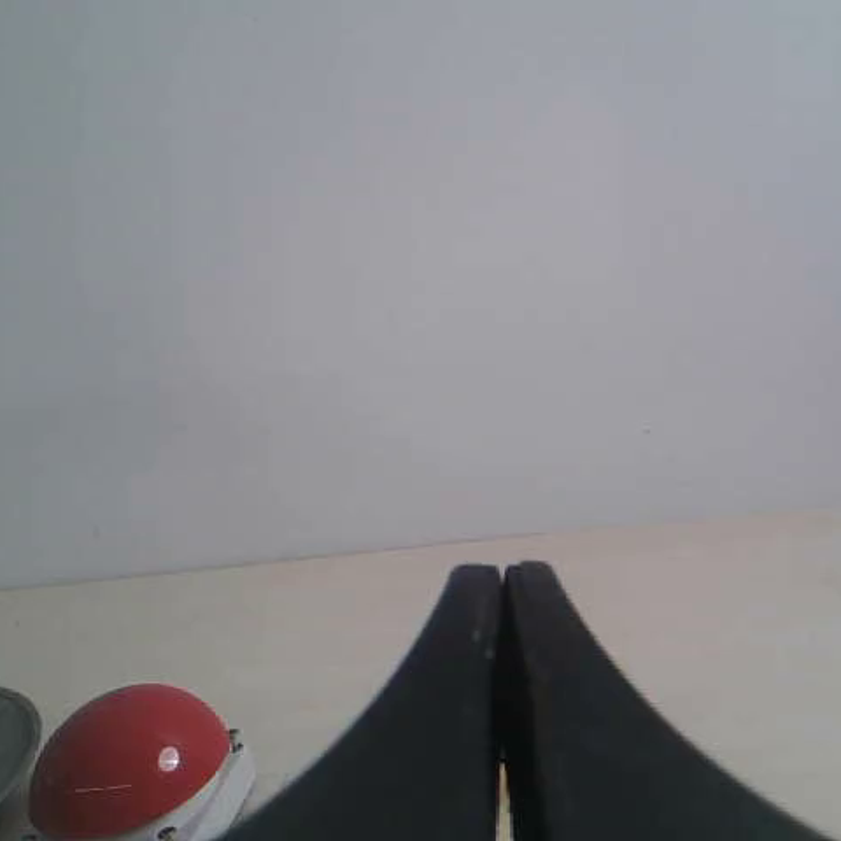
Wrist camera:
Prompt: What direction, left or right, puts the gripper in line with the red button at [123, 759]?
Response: left

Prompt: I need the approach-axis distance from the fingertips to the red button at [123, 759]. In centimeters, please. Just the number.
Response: 22.3

